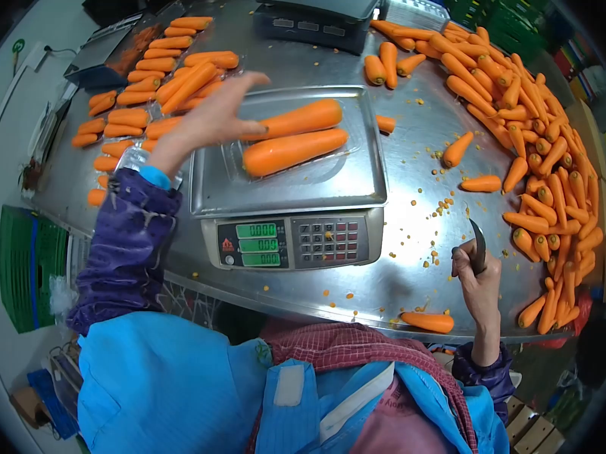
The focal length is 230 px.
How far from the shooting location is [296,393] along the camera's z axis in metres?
0.15

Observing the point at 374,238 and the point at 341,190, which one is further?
the point at 374,238

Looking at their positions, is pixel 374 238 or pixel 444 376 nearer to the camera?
pixel 444 376

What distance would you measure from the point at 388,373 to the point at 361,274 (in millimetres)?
300

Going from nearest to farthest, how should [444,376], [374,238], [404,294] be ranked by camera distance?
[444,376] → [374,238] → [404,294]

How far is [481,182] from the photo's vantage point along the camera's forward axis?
1.524ft

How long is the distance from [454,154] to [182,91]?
66.4 centimetres

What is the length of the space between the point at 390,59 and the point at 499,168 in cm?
43.2

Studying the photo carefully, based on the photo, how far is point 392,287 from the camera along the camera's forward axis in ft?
1.52

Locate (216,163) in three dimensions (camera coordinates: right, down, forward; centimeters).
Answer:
(-15.2, -11.3, 38.3)

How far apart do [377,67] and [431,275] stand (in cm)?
52.1

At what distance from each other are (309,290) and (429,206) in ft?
1.07

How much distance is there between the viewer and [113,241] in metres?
0.17

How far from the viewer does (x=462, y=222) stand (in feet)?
1.52

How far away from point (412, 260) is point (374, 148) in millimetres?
250

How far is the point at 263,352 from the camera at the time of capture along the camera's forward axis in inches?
7.91

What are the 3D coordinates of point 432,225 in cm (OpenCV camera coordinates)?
(29.2, -0.4, 46.8)

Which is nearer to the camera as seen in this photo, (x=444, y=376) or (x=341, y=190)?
(x=444, y=376)

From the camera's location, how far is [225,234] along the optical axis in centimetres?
41.6

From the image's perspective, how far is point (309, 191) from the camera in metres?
0.38

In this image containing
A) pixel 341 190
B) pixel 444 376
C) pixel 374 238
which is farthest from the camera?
pixel 374 238

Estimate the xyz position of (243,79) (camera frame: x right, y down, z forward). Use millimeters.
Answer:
(-69, -180, 238)

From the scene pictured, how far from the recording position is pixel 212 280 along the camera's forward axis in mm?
488
